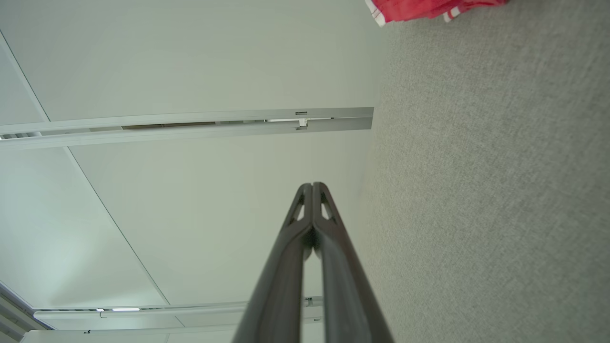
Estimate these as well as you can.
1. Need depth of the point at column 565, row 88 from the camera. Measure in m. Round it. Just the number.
0.11
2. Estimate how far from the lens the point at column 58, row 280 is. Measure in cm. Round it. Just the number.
108
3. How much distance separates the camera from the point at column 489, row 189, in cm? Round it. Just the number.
16
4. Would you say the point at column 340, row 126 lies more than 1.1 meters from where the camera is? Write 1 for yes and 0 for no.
0
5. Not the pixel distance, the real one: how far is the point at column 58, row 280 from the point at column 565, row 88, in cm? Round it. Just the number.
175
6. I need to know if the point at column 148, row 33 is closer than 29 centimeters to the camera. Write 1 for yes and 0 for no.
0
